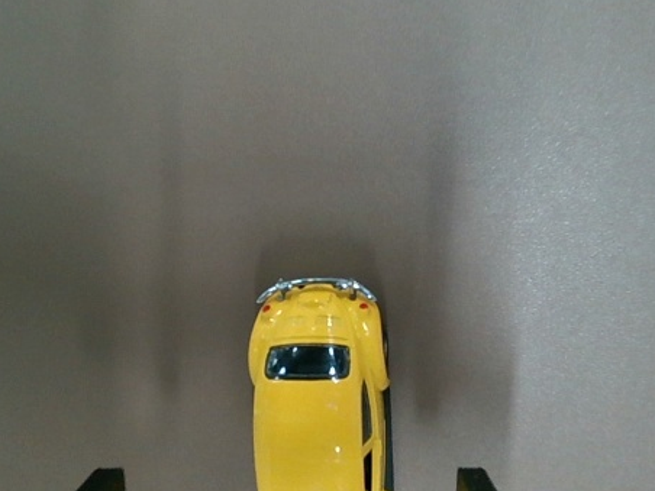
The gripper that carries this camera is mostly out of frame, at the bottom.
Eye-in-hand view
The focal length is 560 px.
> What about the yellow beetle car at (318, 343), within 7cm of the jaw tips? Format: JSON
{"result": true}
